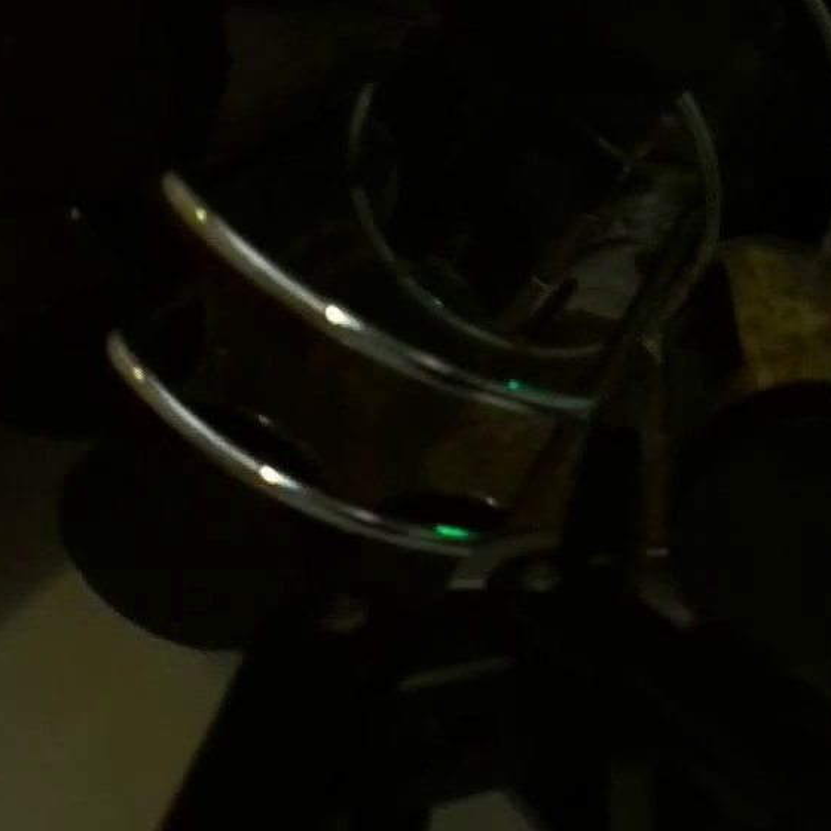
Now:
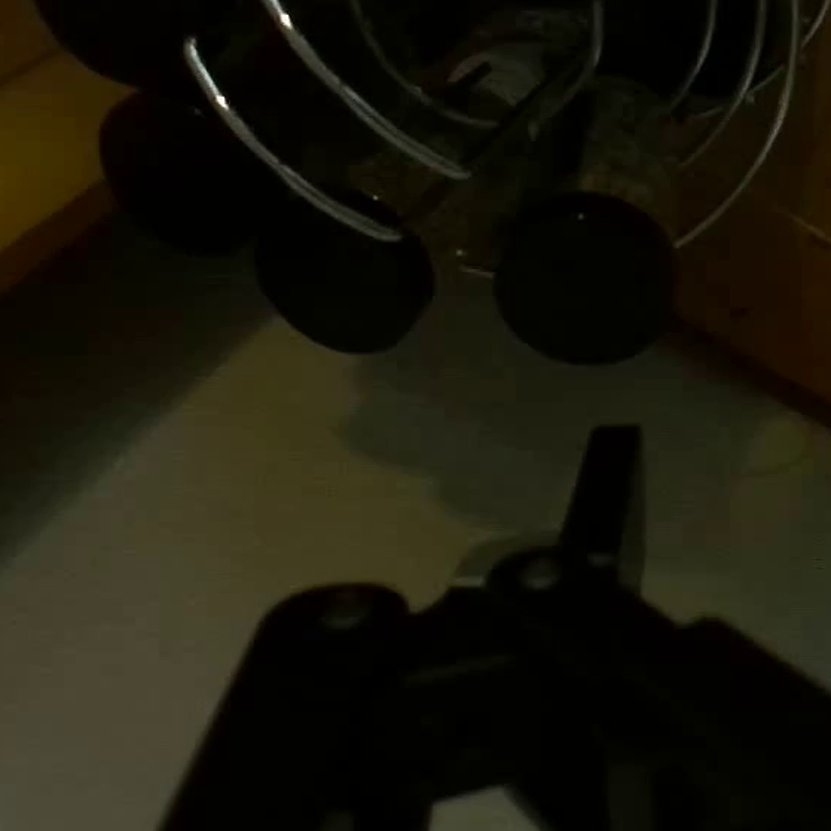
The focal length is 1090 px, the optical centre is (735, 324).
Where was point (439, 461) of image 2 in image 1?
hidden
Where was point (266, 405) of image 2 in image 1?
[112, 650]
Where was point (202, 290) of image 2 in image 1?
[44, 480]
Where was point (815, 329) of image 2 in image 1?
hidden
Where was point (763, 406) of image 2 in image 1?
hidden
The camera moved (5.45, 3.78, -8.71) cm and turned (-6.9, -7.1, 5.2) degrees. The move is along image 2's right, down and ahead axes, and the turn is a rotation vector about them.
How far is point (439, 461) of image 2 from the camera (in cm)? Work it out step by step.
In image 1: hidden, so can't triangulate
Depth ≈ 46.1 cm
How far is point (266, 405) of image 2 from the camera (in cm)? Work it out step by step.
In image 1: (112, 650)
Lens distortion: small
Corrected for the turn = (112, 650) rotated by (6.9, 7.1, -5.2) degrees = (318, 541)
Disparity in y = 541 - 405 = 136 px
Pixels from centre = 541 - 324 = 217 px
Depth = (focal length × move down - pixels from centre × move ahead) / disparity = (1090 × 3.78 - 217 × (-8.71)) / 136 = (4120.2 - (-1890.07)) / 136 = 6010.27 / 136 = 44.2 cm
